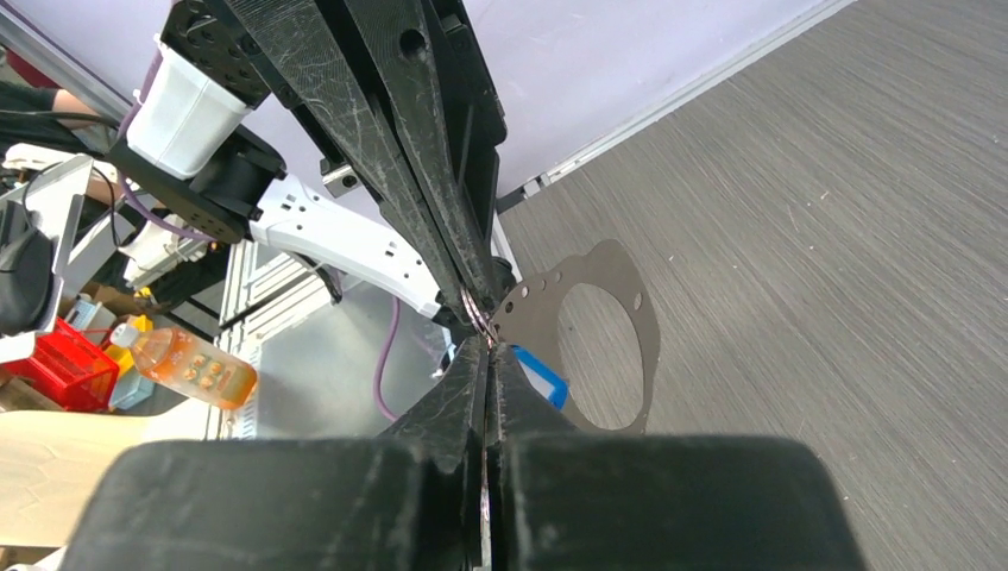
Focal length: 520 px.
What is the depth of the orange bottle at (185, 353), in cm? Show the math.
Physical size: about 7.7 cm
Edges: (170, 387), (194, 335)
Size in the image = sqrt((194 - 170)^2 + (387 - 335)^2) = 57 px
Depth = focal length * physical size / size in the image = 520 * 7.7 / 57 = 70.2 cm
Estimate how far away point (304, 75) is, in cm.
14.7
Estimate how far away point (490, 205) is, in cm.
18.9
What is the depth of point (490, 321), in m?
0.167
